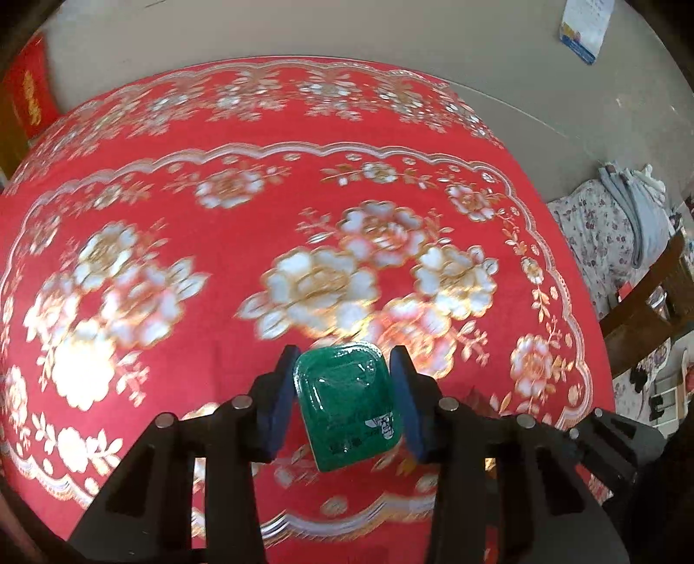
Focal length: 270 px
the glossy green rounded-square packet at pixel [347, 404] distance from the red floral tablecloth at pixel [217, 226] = 13.1 centimetres.
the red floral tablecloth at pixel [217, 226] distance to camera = 15.5 centimetres.
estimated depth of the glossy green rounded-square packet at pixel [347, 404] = 10.1 centimetres.
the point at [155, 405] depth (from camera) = 10.3 centimetres.
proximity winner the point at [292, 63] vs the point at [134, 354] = The point at [134, 354].
